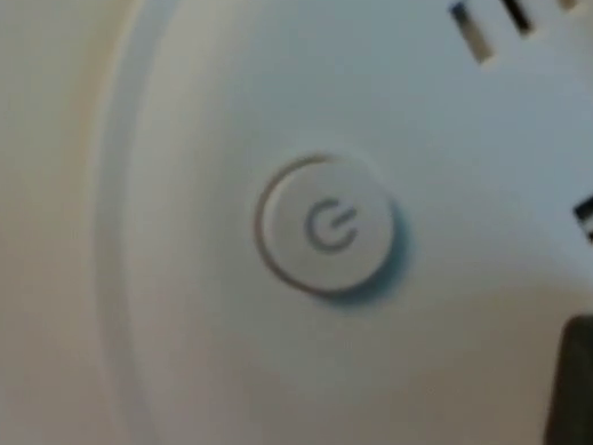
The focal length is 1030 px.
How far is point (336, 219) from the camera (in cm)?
11.3
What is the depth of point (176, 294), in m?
0.113
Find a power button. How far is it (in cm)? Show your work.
Position in the image: (323, 219)
Opposite edges: (257, 226), (394, 226)
Apparent size = 394 - 257 = 137 px
Actual size ≈ 1.5 cm
Depth = focal length * actual size / apparent size = 1030 * 1.5 / 137 = 11.3 cm
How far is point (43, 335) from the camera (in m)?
0.138
